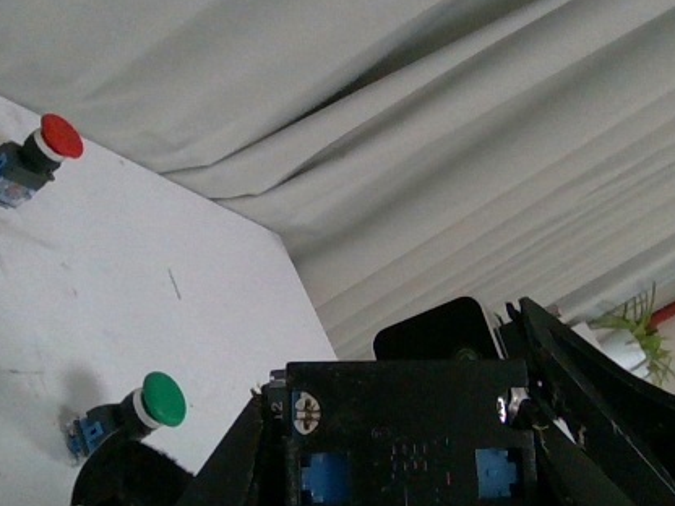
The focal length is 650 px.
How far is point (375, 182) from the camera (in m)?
0.95
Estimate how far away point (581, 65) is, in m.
0.92
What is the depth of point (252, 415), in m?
0.09
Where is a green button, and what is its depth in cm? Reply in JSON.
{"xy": [161, 396], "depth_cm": 42.3}
